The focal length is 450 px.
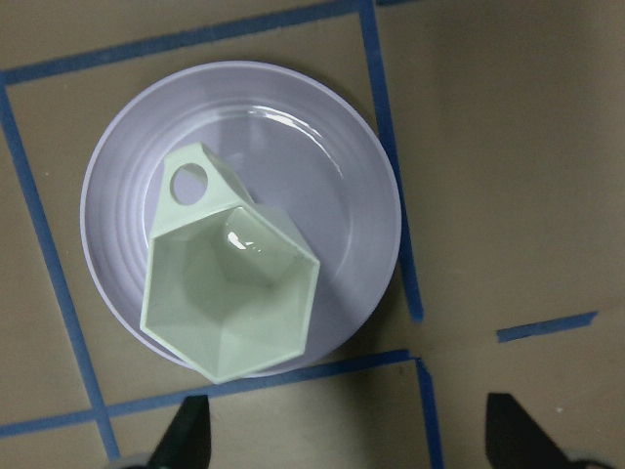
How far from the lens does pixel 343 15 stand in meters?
0.281

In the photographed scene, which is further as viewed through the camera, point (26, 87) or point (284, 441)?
point (284, 441)

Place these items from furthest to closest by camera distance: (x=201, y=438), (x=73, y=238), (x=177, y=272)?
(x=73, y=238) → (x=177, y=272) → (x=201, y=438)

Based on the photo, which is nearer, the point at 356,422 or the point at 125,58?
the point at 125,58

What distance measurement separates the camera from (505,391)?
0.335 meters

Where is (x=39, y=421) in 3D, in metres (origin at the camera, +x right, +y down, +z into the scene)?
(-0.205, 0.139, 0.332)

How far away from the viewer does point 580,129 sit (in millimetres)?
299

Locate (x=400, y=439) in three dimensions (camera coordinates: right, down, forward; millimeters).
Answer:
(64, 155, 341)

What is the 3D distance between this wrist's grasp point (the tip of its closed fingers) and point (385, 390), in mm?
185

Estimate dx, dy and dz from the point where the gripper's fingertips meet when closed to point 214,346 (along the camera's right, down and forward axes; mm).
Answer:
(-64, -1, 70)

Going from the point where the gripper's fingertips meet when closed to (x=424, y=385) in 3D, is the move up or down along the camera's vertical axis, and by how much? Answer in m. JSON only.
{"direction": "down", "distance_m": 0.053}

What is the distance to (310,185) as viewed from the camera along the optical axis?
0.297 meters

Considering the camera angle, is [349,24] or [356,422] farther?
[356,422]

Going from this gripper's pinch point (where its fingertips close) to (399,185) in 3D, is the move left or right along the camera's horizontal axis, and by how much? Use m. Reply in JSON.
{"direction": "right", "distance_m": 0.044}

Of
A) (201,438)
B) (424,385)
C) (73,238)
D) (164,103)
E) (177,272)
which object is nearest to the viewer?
(201,438)

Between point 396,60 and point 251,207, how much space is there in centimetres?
14.9

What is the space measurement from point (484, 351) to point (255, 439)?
182mm

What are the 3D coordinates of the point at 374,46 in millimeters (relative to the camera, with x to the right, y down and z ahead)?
(36, -118, 285)

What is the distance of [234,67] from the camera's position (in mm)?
263

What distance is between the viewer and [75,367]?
1.064 ft

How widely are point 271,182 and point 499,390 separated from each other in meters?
0.226

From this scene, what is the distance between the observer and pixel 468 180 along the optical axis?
30.4 cm

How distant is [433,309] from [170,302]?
18.3 cm

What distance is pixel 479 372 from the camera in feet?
1.088

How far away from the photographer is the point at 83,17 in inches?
10.97

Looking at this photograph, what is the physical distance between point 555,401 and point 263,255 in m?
0.244

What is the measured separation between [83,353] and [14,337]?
0.162ft
